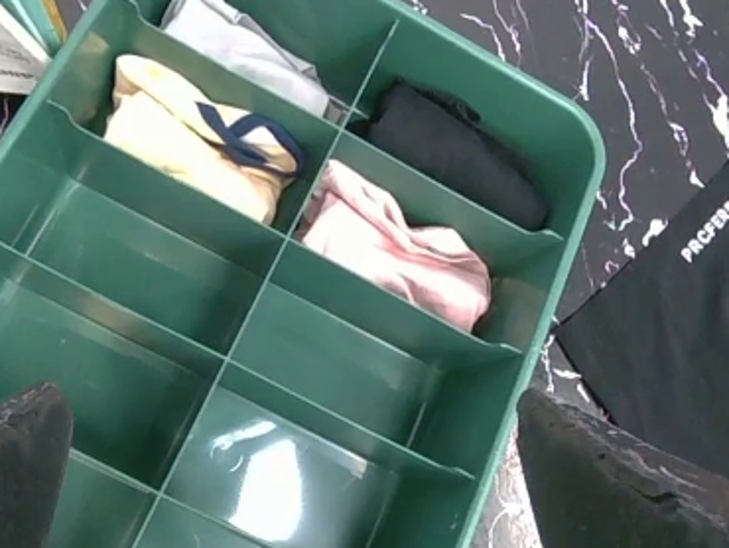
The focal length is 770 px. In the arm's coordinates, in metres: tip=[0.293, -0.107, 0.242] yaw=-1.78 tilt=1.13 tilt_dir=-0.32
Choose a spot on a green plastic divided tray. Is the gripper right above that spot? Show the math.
Green plastic divided tray: pixel (292, 440)
Where the gripper would land: (186, 457)
Offset right in the image ≈ 0.051 m
Offset up in the image ≈ 0.010 m
Image right, in the arm's axes = (cos(yaw), sin(yaw)) = (cos(-1.78), sin(-1.78)) = (-0.208, -0.978)
Image up, in the arm's axes = (-sin(yaw), cos(yaw)) = (0.978, -0.208)
Move = offset right * image right + offset up * image up = 0.051 * (-0.208, -0.978) + 0.010 * (0.978, -0.208) = (-0.001, -0.052) m
New position = tip + move = (0.293, -0.107) + (-0.001, -0.052) = (0.292, -0.159) m
Length of the move = sqrt((-0.001)^2 + (-0.052)^2) = 0.052 m
Lined up (within 0.02 m)? 0.052 >= 0.02, so no
